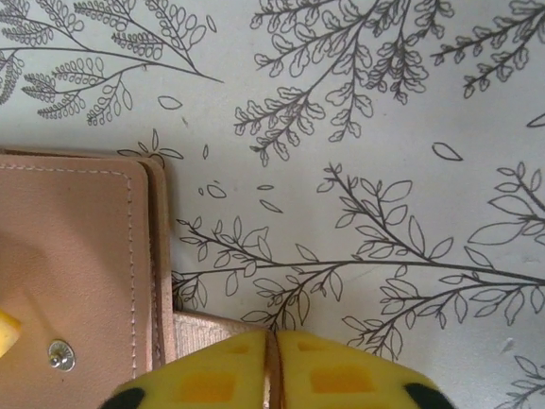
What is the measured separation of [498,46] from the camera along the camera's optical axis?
0.062 m

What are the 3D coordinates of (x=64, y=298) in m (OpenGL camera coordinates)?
(-0.053, -0.024, -0.093)

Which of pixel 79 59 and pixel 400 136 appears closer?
pixel 400 136

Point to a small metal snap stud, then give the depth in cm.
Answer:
[59,355], 9.9 cm

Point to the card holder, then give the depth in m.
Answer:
(59,252), 0.091 m

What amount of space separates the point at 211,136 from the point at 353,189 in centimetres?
3.4

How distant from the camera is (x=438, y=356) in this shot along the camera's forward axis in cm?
7.8

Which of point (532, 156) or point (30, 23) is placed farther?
point (30, 23)

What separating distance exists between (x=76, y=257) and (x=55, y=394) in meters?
0.047

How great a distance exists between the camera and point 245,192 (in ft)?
0.280

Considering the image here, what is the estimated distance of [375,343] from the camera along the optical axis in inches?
3.26

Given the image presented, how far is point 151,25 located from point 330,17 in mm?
41

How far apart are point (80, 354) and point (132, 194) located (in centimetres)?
4.8

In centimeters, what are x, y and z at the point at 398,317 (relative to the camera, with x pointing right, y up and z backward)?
(2.7, -2.4, -7.9)

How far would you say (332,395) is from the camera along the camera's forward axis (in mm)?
61

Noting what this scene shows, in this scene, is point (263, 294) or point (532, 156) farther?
point (263, 294)

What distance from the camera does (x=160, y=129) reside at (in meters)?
0.089

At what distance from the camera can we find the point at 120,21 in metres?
0.086

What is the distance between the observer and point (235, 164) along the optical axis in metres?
0.084
